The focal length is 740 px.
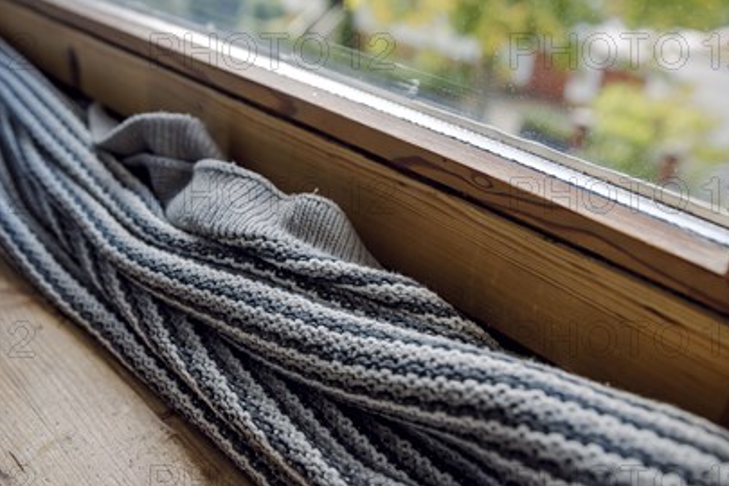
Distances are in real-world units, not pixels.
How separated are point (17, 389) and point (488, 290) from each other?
1.07 ft

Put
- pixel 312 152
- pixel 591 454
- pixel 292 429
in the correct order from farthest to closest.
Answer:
pixel 312 152 > pixel 292 429 > pixel 591 454

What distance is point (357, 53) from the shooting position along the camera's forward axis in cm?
69

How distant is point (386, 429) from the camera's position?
43 centimetres

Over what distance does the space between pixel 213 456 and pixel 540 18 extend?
75 cm

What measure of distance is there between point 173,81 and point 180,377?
0.35 metres

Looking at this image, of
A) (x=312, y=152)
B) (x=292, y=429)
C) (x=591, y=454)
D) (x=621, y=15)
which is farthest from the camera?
(x=621, y=15)

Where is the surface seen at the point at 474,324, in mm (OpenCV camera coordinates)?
(69, 52, 471)

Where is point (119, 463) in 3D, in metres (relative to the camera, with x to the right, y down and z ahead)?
(-0.15, 0.13, 0.44)

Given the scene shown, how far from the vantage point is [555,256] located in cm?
45

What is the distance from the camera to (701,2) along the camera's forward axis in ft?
2.05

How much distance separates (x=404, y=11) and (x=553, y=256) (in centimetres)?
118

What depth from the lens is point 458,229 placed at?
19.7 inches

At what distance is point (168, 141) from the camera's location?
2.10ft

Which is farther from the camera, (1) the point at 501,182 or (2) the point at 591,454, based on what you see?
(1) the point at 501,182

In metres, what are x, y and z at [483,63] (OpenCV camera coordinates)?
(0.19, -0.29, 1.22)

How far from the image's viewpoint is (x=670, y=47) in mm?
634

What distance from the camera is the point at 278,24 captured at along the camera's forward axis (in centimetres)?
112

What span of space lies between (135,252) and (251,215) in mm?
92

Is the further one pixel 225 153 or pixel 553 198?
pixel 225 153

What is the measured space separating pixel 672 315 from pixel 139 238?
37 centimetres

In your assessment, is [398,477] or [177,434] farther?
[177,434]

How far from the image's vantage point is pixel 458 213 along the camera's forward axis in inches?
19.6
